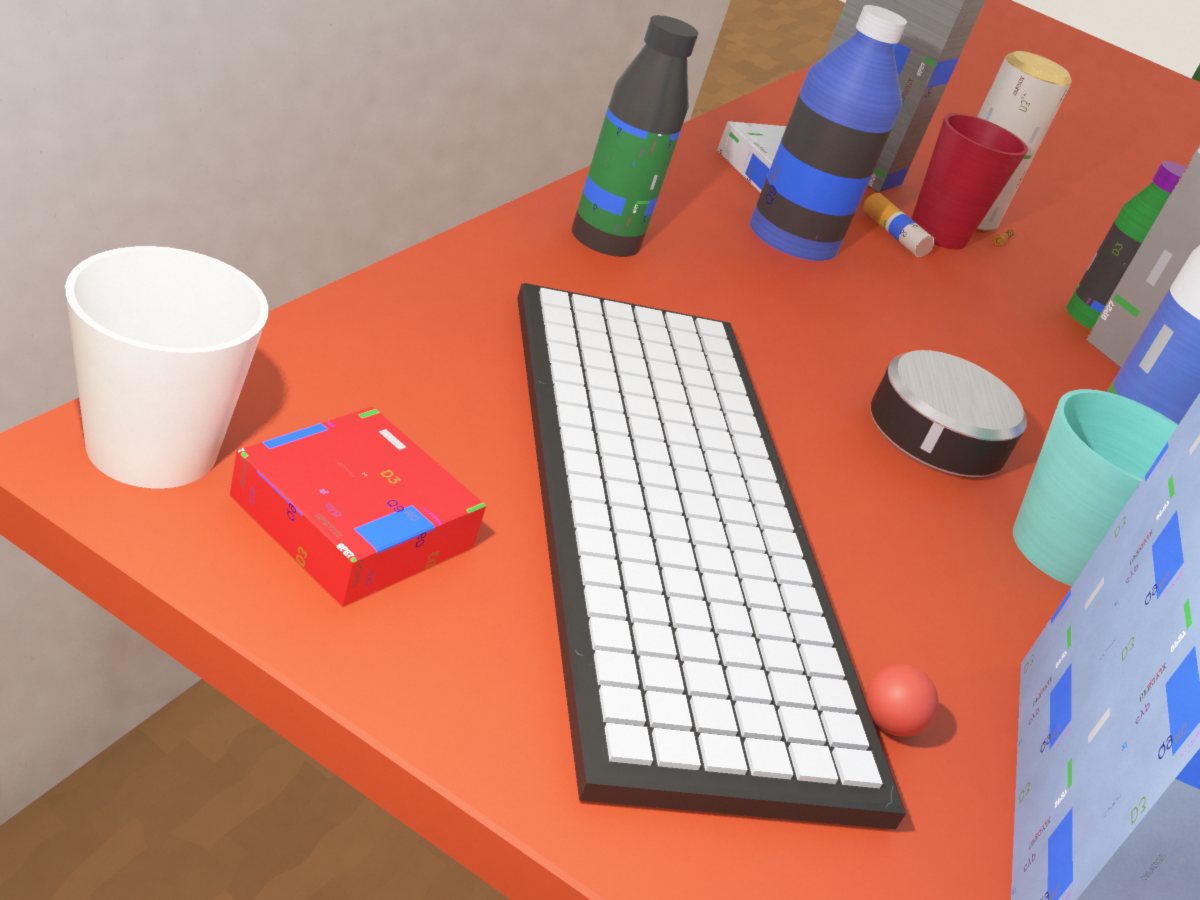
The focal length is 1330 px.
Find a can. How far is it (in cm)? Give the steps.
Pixel: (948, 414)
Edge pixels: (881, 381), (1014, 447)
Apparent size = sqrt((1014 - 881)^2 + (447 - 381)^2) = 148 px
True size: about 8.3 cm
Distance = focal length * true size / apparent size = 1330 * 8.3 / 148 = 74.6 cm
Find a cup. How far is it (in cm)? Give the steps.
Pixel: (154, 388)
Edge pixels: (160, 247), (190, 482)
Apparent size = sqrt((190 - 160)^2 + (482 - 247)^2) = 237 px
True size: about 10.0 cm
Distance = focal length * true size / apparent size = 1330 * 10.0 / 237 = 56.1 cm
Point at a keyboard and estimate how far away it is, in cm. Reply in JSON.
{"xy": [687, 577], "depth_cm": 58.6}
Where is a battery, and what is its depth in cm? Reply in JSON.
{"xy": [898, 225], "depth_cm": 99.8}
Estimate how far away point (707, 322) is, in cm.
78.1
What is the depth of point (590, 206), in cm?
84.1
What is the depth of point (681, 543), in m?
0.605
